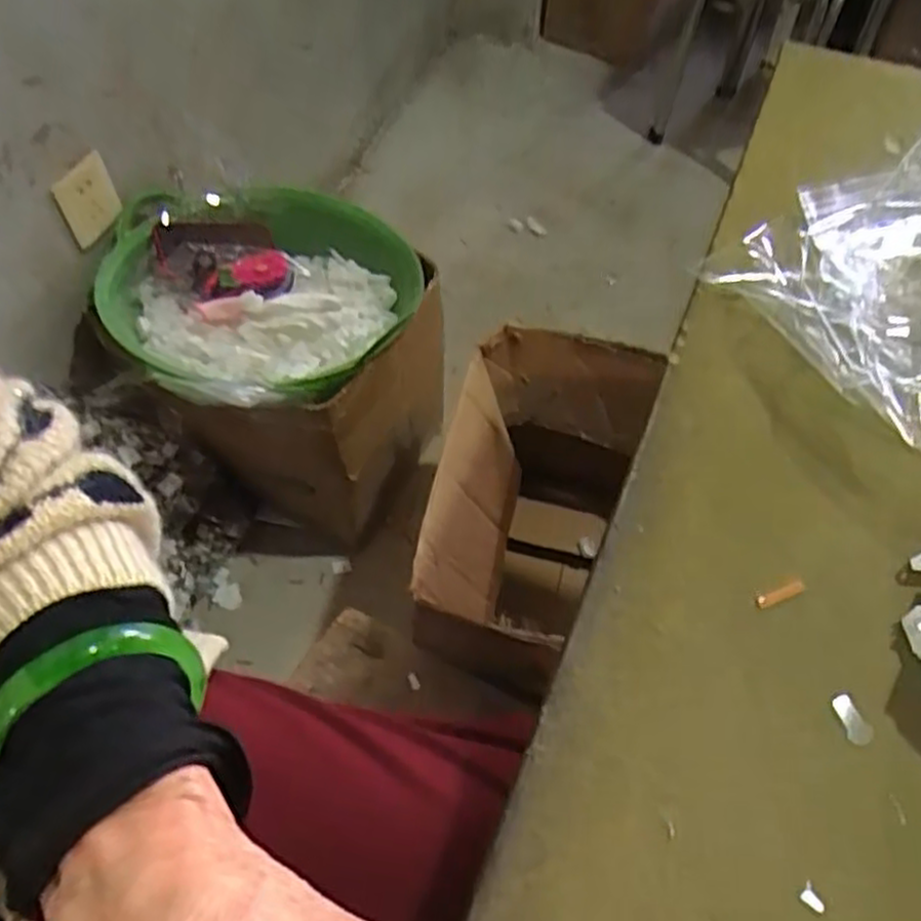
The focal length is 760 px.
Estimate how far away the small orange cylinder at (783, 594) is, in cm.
31.0
